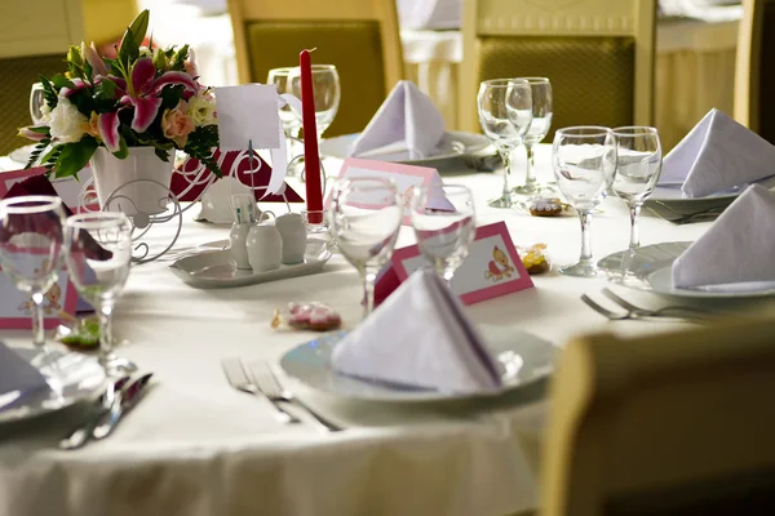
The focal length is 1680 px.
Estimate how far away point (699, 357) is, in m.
1.217
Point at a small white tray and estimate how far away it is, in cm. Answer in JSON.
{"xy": [234, 276], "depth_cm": 203.0}
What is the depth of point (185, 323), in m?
1.858
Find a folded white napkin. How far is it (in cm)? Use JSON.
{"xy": [419, 342], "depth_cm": 159.7}
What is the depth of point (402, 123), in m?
2.750
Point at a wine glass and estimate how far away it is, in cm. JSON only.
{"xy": [101, 270], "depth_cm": 165.4}
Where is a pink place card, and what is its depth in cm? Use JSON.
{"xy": [473, 272], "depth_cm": 191.9}
